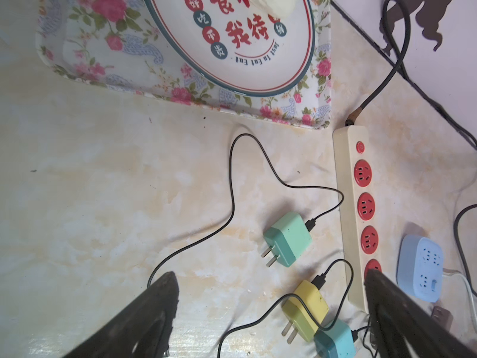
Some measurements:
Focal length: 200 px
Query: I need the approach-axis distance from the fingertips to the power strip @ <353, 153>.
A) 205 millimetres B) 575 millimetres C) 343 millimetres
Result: A) 205 millimetres
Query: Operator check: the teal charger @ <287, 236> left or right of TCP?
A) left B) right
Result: B) right
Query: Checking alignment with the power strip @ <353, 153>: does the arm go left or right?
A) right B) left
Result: A) right
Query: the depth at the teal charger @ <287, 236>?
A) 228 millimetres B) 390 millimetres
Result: A) 228 millimetres
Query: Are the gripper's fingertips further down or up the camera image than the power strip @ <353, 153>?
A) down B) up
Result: A) down
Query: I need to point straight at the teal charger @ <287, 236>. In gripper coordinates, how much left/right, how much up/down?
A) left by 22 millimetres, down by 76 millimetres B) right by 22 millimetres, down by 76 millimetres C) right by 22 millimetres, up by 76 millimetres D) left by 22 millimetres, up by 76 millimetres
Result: B) right by 22 millimetres, down by 76 millimetres
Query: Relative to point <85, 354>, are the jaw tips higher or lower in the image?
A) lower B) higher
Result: B) higher
